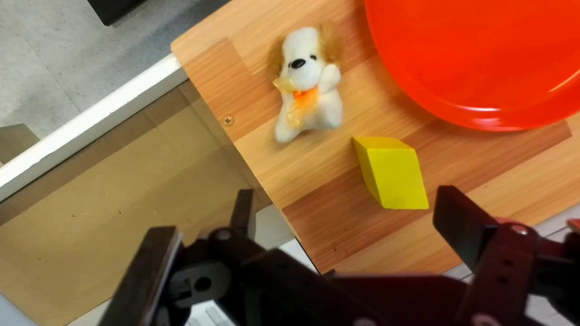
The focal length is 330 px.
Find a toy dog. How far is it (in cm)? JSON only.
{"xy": [306, 81], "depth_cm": 18.5}
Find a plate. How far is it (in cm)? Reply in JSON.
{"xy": [476, 59], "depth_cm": 19.5}
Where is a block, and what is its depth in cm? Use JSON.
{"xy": [401, 178], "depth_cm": 16.0}
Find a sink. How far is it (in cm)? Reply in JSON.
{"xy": [91, 123], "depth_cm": 24.4}
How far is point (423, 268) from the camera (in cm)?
24.2
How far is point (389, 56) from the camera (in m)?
0.195
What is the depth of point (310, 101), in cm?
19.2
